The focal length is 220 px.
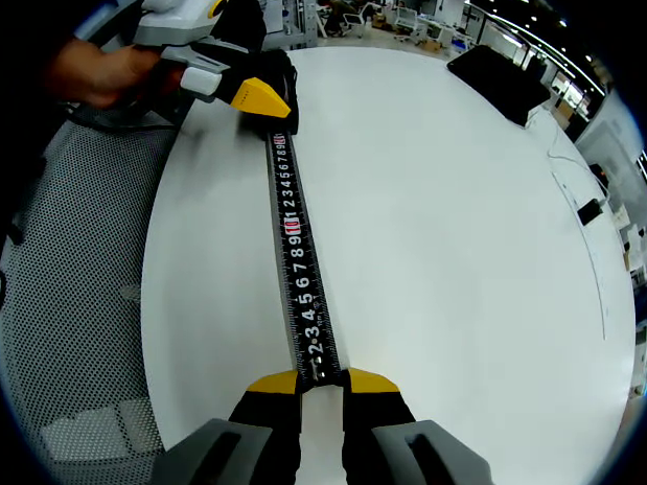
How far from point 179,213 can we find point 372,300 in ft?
0.59

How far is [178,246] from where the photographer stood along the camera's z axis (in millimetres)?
159

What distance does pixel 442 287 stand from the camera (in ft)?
0.46

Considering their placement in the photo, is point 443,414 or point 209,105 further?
point 209,105

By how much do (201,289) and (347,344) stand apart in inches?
4.39

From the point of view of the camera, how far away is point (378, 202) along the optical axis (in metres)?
0.17

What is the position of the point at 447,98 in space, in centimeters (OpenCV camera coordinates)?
(19.5, -23.3, 25.6)

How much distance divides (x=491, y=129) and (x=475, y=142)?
84 millimetres

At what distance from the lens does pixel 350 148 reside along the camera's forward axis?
0.20 metres

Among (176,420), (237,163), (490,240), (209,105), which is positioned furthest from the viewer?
(209,105)

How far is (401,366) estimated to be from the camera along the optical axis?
0.12 meters

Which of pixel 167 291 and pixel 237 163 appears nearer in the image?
pixel 167 291

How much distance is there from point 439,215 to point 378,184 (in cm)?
5.7

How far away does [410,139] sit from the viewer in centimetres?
20.4

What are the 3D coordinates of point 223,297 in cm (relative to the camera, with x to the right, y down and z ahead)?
(-7.1, 3.8, 14.1)

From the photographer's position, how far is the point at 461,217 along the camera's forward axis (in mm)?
165

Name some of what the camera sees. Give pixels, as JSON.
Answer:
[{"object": "narrow dark band", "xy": [298, 257]}]

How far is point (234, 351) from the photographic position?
0.13 metres
